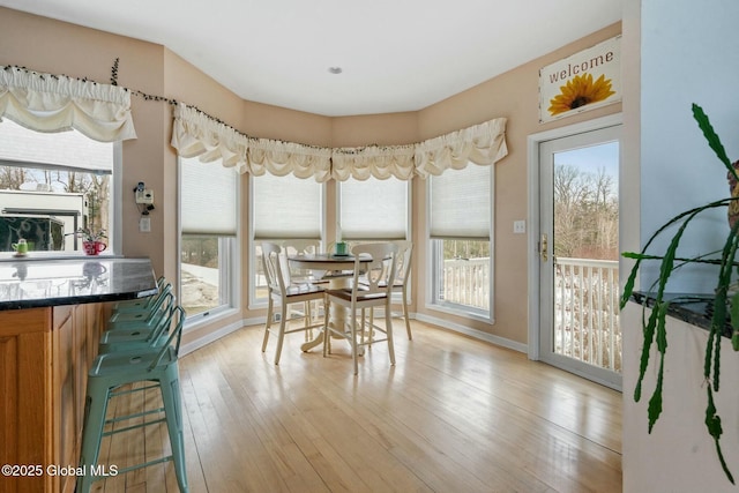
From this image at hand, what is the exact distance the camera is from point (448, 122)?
4.12 metres

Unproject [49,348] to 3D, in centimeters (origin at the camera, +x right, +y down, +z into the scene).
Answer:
(-102, 32, 118)

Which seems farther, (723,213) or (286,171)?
(286,171)

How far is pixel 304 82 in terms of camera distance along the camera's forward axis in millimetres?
3732

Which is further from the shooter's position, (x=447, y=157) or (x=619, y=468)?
(x=447, y=157)

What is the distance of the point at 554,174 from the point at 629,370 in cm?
217

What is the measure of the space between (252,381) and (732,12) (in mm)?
3072

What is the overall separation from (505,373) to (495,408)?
25.4 inches

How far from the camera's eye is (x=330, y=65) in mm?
3375

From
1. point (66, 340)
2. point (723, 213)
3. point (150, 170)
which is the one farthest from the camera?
point (150, 170)

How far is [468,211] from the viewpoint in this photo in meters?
3.98

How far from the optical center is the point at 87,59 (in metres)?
2.77

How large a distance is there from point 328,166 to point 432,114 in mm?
1378

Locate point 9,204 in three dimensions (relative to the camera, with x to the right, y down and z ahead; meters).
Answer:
(-2.56, -0.30, 2.64)

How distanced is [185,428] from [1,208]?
82.6 inches

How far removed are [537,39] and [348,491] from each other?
331 centimetres

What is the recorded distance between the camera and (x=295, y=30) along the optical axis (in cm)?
280

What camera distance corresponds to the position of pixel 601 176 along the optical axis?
2801 mm

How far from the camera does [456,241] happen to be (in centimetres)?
426

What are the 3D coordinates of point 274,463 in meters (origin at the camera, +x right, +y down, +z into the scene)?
(-0.45, 1.03, 1.76)

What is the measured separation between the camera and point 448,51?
10.2ft

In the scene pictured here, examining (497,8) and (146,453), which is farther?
(497,8)

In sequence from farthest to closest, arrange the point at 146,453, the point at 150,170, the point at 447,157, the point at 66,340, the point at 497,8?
the point at 447,157 > the point at 150,170 > the point at 497,8 > the point at 146,453 > the point at 66,340
